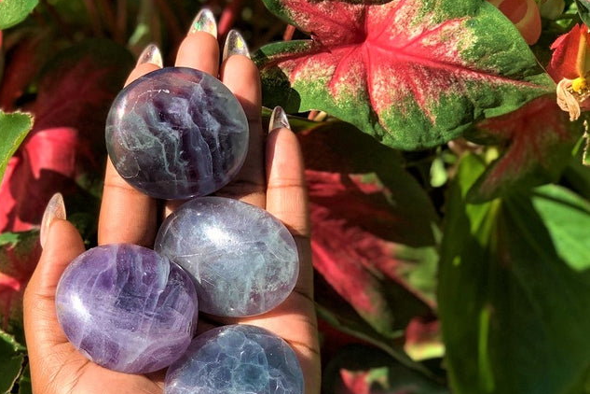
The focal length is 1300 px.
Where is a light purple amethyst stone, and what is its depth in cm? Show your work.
Position in the image: (126, 308)
Edges: (61, 280), (193, 334)
Size in pixels = sqrt((193 - 61)^2 + (334 - 280)^2) = 143 px
Real size: about 4.6 cm
Depth = focal length * real size / size in pixels = 1300 * 4.6 / 143 = 41.8 cm
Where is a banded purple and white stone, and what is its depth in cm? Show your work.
Position in the image: (230, 254)
Edges: (169, 217), (290, 291)
Size in pixels = sqrt((290 - 169)^2 + (291 - 217)^2) = 142 px
Real size: about 4.8 cm
Depth = focal length * real size / size in pixels = 1300 * 4.8 / 142 = 43.9 cm
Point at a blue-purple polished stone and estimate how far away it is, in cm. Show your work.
Position in the image: (177, 134)
Edges: (106, 129), (248, 138)
Size in pixels = sqrt((248 - 106)^2 + (138 - 129)^2) = 142 px
Real size: about 4.8 cm
Depth = focal length * real size / size in pixels = 1300 * 4.8 / 142 = 43.9 cm
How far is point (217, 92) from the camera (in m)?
0.44
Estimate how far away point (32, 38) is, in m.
0.54
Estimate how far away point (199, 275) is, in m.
0.44
